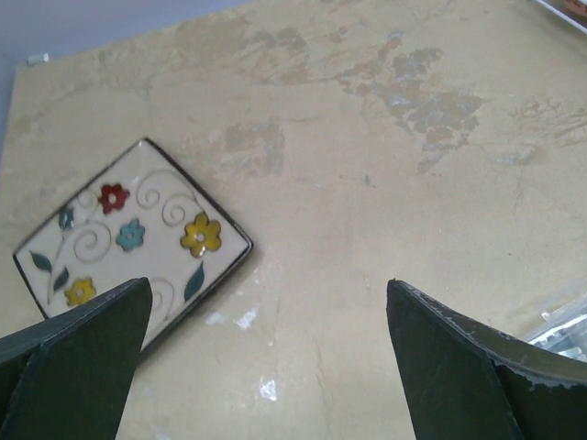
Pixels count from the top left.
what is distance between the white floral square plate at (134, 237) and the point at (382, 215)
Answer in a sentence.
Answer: The actual distance between the white floral square plate at (134, 237) and the point at (382, 215) is close to 27 cm.
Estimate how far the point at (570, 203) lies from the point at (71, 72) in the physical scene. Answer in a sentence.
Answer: The segment joining the point at (71, 72) and the point at (570, 203) has a length of 66 cm.
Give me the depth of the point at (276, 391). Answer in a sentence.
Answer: The image puts the point at (276, 391) at a depth of 36 cm.
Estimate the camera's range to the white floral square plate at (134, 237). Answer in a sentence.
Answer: The depth of the white floral square plate at (134, 237) is 44 cm.
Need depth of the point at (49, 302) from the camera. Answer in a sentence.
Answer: The distance from the camera to the point at (49, 302) is 42 cm.
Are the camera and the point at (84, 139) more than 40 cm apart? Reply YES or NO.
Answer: YES
